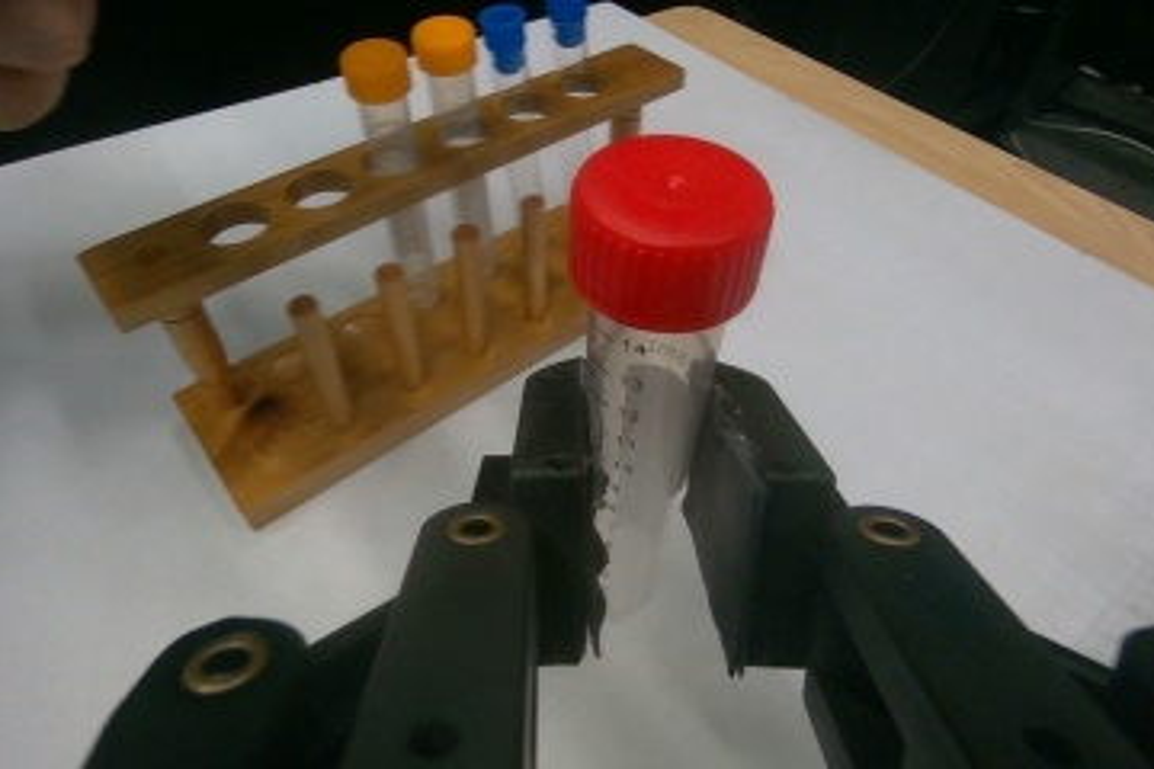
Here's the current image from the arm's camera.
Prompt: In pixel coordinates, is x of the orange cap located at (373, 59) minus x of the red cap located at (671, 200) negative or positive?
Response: Negative.

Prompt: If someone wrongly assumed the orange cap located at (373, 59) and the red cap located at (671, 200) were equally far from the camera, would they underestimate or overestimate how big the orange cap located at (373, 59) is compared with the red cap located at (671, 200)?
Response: Underestimate.

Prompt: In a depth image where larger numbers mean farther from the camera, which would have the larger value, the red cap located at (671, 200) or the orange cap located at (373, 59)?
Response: The orange cap.

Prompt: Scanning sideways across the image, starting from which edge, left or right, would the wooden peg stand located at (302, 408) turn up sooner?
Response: Left.

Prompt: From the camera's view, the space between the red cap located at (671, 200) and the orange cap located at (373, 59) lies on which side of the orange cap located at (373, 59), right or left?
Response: Right.

